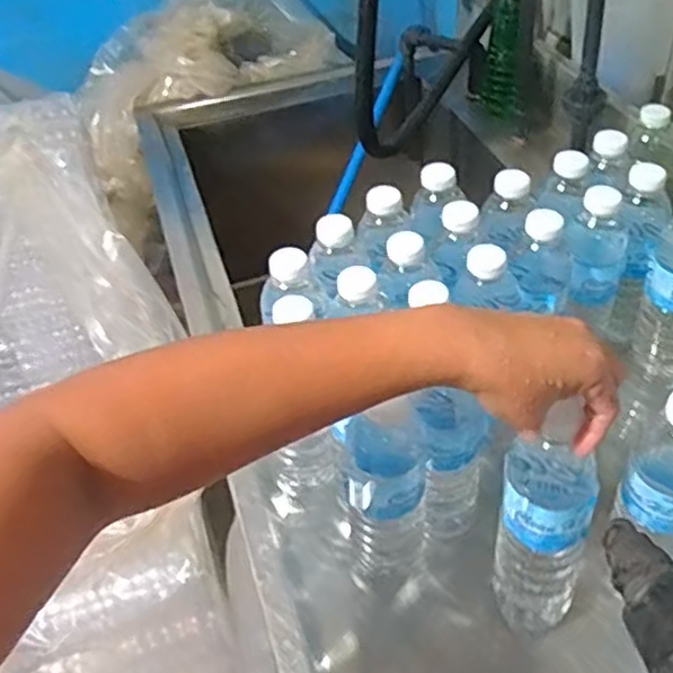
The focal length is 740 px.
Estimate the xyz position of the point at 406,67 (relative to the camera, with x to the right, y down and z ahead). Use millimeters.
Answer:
(121, -465, 1234)

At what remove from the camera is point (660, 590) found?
0.401 meters

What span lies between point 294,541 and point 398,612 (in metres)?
0.108

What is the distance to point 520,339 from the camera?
406 millimetres

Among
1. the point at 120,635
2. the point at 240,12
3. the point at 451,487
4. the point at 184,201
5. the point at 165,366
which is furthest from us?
the point at 240,12

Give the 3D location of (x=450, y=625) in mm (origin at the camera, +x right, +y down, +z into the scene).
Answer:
(99, 248, 651)

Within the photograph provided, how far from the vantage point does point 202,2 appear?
1288 millimetres

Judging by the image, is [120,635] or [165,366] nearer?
[165,366]

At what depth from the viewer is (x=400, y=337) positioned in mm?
385

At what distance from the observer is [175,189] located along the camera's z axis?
3.562 ft

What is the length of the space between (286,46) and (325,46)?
0.073m

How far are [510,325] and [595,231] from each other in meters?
0.302

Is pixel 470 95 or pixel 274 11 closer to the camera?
pixel 470 95

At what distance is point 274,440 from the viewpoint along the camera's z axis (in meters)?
0.385

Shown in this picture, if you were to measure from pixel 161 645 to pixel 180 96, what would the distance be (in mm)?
874

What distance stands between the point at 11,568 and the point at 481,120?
104.8 cm

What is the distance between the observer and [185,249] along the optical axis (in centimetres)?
95.5

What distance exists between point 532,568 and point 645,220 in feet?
1.086

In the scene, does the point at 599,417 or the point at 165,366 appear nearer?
the point at 165,366

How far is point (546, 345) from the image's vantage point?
1.346 feet

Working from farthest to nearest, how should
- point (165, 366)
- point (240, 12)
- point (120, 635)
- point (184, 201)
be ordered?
1. point (240, 12)
2. point (184, 201)
3. point (120, 635)
4. point (165, 366)

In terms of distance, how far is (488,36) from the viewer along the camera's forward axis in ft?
3.682

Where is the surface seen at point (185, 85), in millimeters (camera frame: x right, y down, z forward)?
(-260, -434, 1256)
